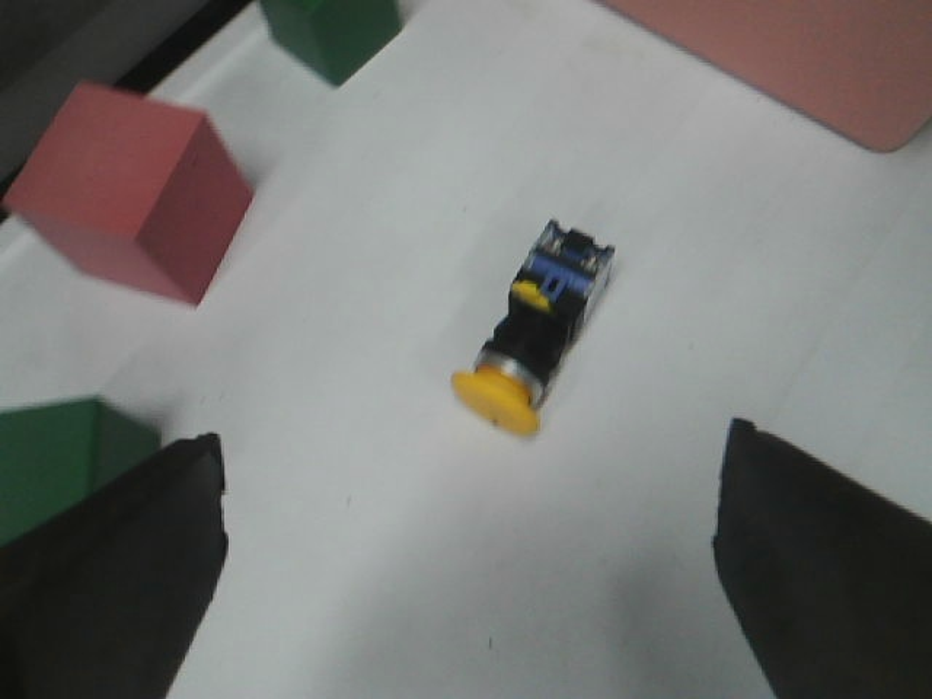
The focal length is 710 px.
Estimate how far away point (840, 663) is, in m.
0.079
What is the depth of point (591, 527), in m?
0.268
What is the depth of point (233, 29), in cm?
37.9
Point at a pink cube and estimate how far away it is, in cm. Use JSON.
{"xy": [131, 185], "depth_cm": 27.2}
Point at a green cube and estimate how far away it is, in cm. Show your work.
Pixel: (331, 35)
Edge pixels: (277, 42), (388, 42)
Span in pixels = 388 - 277 = 111 px
True span ≈ 5.6 cm
Depth = focal length · true span / span in pixels = 710 · 5.6 / 111 = 35.8 cm
